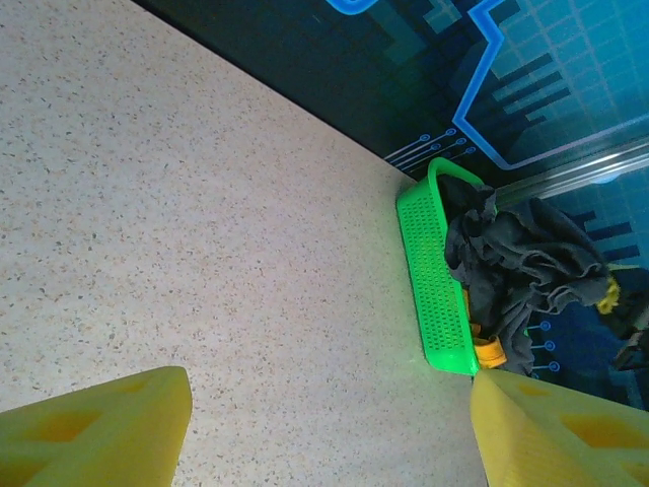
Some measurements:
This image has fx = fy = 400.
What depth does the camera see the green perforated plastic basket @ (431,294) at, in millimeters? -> 624 mm.
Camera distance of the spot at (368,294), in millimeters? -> 575 mm.
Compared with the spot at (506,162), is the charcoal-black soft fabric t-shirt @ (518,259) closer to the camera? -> Yes.
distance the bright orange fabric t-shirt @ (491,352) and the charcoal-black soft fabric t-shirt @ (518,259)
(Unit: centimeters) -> 13.4 cm.
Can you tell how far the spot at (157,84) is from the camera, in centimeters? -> 40.9 cm.
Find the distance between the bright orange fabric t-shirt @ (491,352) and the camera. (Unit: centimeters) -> 54.3 cm.
